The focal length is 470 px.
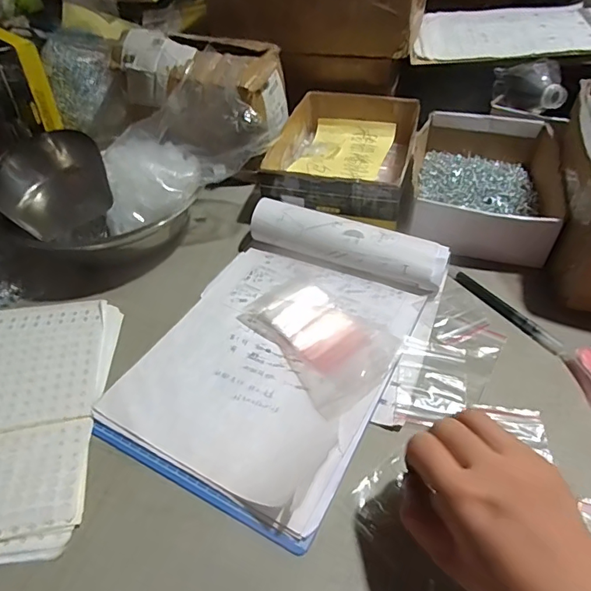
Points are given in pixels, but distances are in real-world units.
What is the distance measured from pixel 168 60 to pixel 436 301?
451 mm

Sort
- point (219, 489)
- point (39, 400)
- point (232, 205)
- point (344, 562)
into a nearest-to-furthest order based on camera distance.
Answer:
1. point (344, 562)
2. point (219, 489)
3. point (39, 400)
4. point (232, 205)

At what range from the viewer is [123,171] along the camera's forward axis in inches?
21.27

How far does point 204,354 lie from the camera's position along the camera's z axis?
0.447m

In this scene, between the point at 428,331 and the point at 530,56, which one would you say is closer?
the point at 428,331

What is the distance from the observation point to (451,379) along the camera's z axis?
1.401 ft

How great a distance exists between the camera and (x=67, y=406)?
1.342 feet

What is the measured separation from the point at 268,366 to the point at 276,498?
0.403ft

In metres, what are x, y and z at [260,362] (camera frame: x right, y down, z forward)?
(-0.033, 0.063, 0.442)

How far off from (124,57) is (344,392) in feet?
1.706

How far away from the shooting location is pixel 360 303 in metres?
0.485

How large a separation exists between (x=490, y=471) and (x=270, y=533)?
0.164m

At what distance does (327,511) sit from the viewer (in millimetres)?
344

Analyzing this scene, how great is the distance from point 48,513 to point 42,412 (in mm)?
93

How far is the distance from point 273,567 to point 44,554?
0.163 metres

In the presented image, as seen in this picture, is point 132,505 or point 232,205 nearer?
point 132,505

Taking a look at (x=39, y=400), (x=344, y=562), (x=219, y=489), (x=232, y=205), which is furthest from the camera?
(x=232, y=205)

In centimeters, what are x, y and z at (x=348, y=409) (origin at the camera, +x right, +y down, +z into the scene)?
(4.6, 9.8, 40.2)

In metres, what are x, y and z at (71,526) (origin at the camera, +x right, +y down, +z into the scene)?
(-0.163, 0.168, 0.341)

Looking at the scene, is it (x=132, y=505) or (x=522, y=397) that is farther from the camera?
(x=522, y=397)

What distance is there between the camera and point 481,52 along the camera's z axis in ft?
2.382

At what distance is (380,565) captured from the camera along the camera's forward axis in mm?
318

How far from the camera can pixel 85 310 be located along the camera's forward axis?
49.6cm
